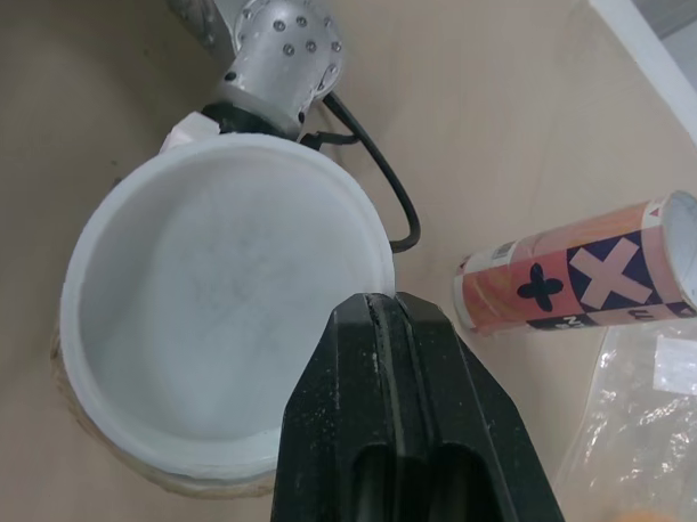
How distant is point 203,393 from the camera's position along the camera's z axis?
0.10m

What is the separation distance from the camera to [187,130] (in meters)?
0.14

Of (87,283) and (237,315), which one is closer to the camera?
(87,283)

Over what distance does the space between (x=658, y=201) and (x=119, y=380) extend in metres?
0.24

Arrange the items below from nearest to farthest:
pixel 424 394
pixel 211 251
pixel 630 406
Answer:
1. pixel 424 394
2. pixel 211 251
3. pixel 630 406

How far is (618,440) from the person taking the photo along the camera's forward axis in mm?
378

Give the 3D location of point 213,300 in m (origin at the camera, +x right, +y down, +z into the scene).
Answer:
(-0.033, 0.010, 0.110)

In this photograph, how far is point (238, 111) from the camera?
0.630ft

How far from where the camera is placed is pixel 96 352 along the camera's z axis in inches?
3.42

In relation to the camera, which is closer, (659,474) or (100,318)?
(100,318)

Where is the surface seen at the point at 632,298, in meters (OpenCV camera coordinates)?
(0.145, 0.019, 0.226)

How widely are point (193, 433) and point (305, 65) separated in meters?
0.16

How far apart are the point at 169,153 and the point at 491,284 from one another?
0.25 meters

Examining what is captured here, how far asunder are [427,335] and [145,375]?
64 millimetres

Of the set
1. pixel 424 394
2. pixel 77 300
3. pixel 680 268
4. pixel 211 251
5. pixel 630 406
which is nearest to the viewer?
pixel 424 394

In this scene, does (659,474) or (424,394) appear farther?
(659,474)

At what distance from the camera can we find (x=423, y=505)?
59 millimetres

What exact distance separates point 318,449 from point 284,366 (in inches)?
2.12

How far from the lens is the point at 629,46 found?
576mm

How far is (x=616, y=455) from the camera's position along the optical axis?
0.37 m

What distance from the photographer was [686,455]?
1.178 feet

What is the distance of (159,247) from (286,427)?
0.197 ft

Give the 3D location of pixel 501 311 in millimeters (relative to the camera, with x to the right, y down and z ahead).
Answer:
(100, 33, 292)
